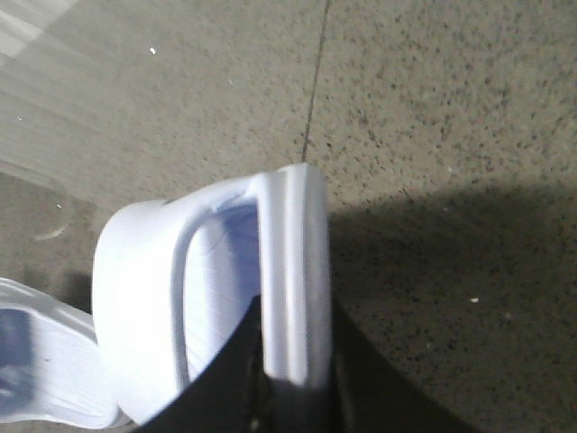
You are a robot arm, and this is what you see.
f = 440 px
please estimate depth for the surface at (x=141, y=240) around 16.7 cm
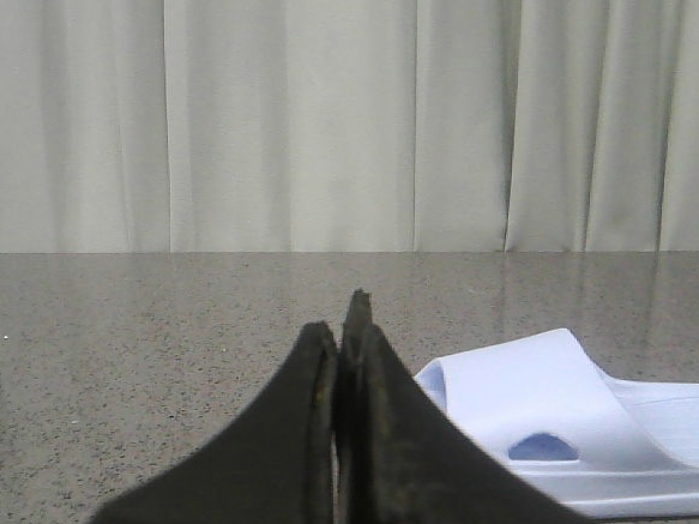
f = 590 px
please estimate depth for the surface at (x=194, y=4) around 67.8 cm
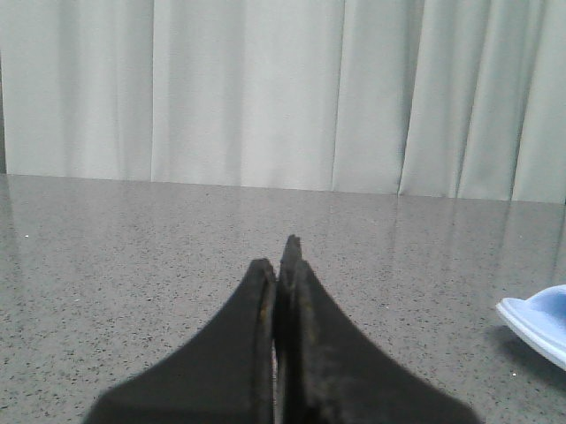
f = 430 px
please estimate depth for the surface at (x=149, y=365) around 27.9 cm
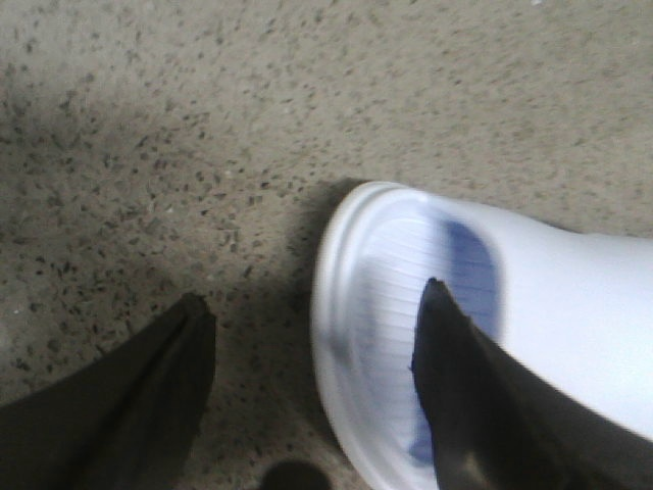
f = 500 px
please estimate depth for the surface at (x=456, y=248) around 15.5 cm
